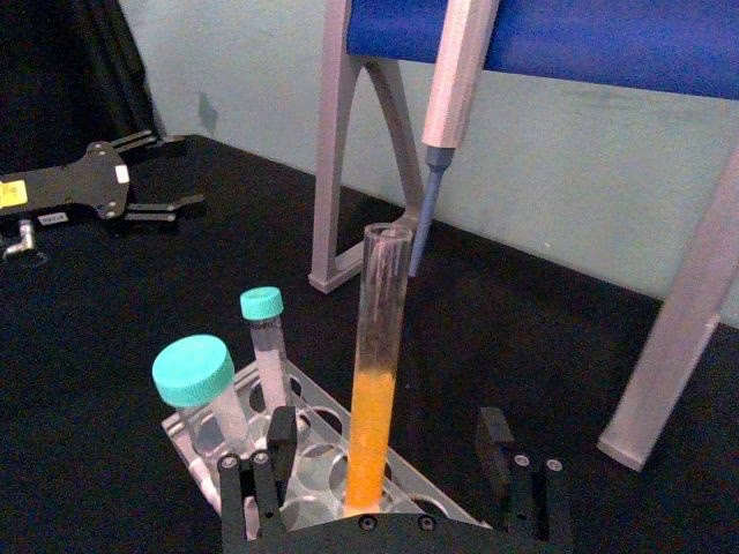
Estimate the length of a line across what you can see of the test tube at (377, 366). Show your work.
Physical size ~ 1.8 cm
Endpoints: (355, 364), (396, 369)
Size in pixels = sqrt((396 - 355)**2 + (369 - 364)**2) = 41 px
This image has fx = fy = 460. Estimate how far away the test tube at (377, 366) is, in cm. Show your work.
Depth = focal length * physical size / size in pixels = 460 * 1.8 / 41 = 20.2 cm
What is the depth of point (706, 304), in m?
0.22
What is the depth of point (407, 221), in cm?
50.6
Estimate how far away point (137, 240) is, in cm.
53.7
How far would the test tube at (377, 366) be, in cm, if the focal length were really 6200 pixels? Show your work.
Depth = focal length * physical size / size in pixels = 6200 * 1.8 / 41 = 272.2 cm
